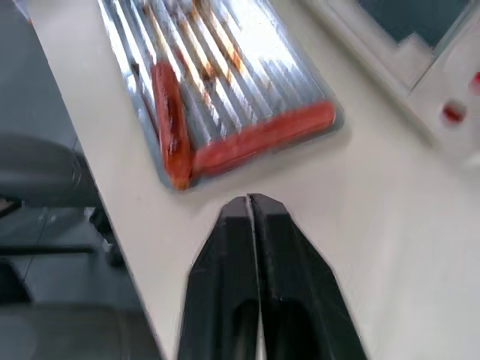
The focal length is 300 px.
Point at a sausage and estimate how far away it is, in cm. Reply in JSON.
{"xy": [220, 155], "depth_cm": 23.3}
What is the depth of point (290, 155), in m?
0.248
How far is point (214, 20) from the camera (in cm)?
30.7
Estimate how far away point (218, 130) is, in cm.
25.0
